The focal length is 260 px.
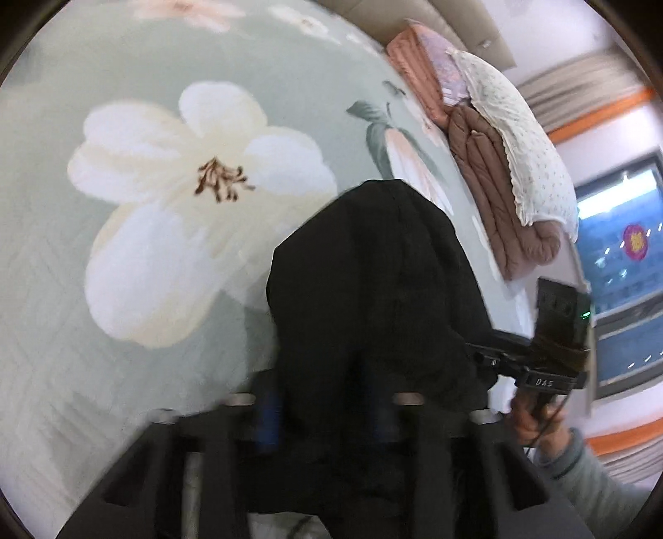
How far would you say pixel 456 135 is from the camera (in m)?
0.611

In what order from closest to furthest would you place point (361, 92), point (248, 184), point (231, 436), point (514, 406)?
point (231, 436)
point (248, 184)
point (514, 406)
point (361, 92)

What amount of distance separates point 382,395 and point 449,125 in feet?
2.756

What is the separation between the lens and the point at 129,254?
3.66 inches

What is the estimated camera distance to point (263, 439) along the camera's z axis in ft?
0.211

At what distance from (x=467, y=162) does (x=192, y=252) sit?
0.755 meters

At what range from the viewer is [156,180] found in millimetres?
109

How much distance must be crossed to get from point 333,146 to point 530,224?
561 mm

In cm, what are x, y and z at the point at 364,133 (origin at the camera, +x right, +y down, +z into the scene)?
(4.7, -18.1, 27.2)

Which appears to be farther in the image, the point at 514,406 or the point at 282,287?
the point at 514,406

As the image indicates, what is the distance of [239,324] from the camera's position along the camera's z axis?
122 millimetres

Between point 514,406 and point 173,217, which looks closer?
point 173,217

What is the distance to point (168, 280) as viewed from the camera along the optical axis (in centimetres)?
10.3

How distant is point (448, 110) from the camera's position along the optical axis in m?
0.599

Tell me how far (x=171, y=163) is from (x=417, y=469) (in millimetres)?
175

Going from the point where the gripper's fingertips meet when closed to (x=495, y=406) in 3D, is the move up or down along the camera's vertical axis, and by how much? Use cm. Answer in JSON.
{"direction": "down", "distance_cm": 17.8}

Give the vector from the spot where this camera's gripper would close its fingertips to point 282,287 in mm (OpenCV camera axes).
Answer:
(-24, -31, 5)

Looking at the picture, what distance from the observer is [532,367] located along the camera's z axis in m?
0.161

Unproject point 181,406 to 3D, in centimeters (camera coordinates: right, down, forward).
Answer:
(-6.5, 5.6, 9.0)

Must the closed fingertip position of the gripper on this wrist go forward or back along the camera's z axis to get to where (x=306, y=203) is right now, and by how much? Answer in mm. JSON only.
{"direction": "forward", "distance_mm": 45}

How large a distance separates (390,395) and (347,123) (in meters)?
0.282

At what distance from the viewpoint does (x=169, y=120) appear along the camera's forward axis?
11.9 cm

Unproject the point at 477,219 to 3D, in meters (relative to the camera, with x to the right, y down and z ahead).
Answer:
(0.366, -0.147, 0.525)

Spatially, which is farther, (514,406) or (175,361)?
(514,406)

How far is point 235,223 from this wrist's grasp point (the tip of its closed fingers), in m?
0.085

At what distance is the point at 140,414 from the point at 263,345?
2.88 inches

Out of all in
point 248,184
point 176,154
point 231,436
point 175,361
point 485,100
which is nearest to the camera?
point 231,436
